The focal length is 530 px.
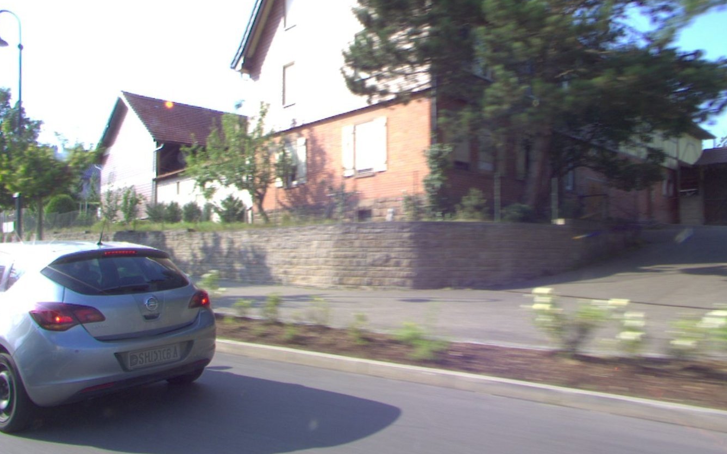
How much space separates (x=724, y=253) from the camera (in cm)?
1536

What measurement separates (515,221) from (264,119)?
36.8ft

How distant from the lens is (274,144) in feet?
69.8

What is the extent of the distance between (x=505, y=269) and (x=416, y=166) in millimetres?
4511

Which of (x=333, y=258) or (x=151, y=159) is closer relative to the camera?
(x=333, y=258)

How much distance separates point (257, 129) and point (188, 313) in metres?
17.4

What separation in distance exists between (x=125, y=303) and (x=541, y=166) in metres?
13.2

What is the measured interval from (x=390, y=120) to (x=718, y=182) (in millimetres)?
28201

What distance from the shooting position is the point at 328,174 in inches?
765

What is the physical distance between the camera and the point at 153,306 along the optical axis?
4429 mm

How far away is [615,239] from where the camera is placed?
16366mm

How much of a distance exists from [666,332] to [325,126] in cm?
1454

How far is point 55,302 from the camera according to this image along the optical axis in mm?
4182

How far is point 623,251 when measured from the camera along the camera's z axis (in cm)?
1659

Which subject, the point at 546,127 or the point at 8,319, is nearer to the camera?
the point at 8,319

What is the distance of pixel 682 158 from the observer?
31649mm

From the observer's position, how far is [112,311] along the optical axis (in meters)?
4.17

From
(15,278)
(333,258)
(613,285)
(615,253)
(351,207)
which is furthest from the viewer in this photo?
(351,207)

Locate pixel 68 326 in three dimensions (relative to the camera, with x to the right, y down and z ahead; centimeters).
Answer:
(-218, 71, 407)

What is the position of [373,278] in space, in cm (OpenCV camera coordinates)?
(26, 128, 1367)

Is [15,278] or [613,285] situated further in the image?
[613,285]

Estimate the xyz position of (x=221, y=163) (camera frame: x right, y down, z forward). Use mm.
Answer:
(-5137, -2237, 19781)

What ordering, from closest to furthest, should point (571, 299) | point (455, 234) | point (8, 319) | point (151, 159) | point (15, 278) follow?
point (8, 319) → point (15, 278) → point (571, 299) → point (455, 234) → point (151, 159)
